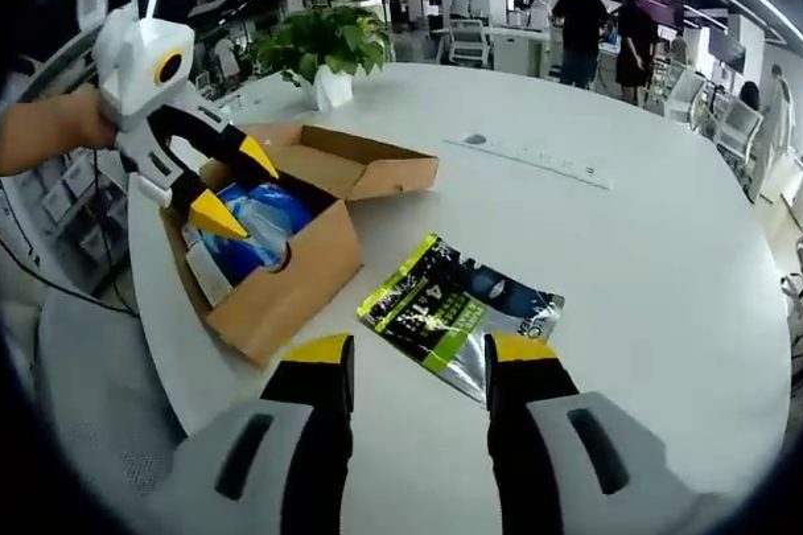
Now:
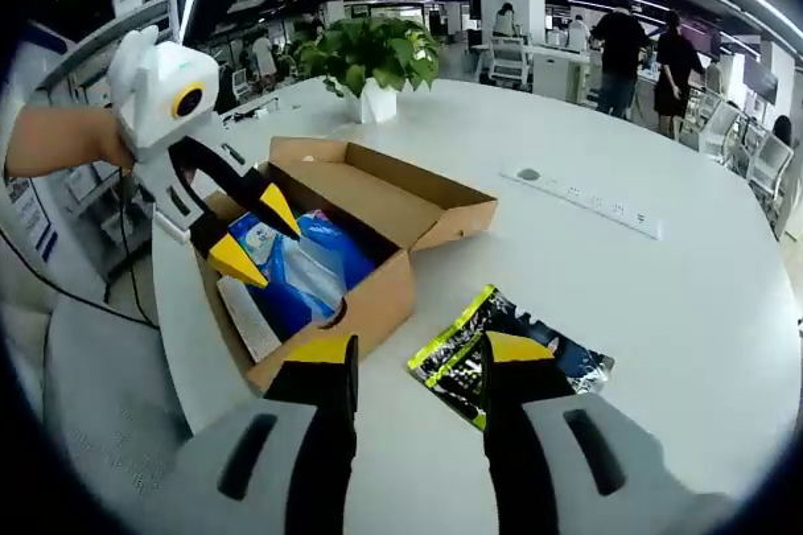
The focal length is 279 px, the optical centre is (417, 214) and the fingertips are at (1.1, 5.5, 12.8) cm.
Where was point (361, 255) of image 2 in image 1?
[305, 212]
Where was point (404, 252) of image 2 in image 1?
[341, 202]
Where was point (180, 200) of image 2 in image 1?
[161, 162]
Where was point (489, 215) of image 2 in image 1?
[431, 174]
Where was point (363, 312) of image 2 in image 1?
[309, 261]
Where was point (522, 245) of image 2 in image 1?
[466, 199]
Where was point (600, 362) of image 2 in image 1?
[549, 301]
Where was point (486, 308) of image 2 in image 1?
[430, 256]
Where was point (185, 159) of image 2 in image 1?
[162, 128]
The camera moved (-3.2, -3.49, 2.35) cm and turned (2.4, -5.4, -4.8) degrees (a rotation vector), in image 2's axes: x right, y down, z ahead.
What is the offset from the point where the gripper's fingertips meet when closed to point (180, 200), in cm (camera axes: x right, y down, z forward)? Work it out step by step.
In image 1: (161, 162)
Lens distortion: too large to triangulate
Depth ~ 14.0 cm
Right of the camera ~ -16.3 cm
Down from the camera ~ -1.0 cm
Offset = (right, down, depth) - fingertips = (-16.3, -1.0, 14.0) - (1.1, 5.5, 12.8) = (-17.4, -6.5, 1.2) cm
Would closing now pinch that exact spot? no
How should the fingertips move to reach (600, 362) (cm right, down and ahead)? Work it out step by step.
In image 1: (549, 301)
Lens distortion: too large to triangulate
Depth ~ 19.0 cm
Right of the camera ~ 17.0 cm
Down from the camera ~ 13.8 cm
Offset = (right, down, depth) - fingertips = (17.0, 13.8, 19.0) - (1.1, 5.5, 12.8) = (15.9, 8.3, 6.2) cm
Would closing now pinch that exact spot? no
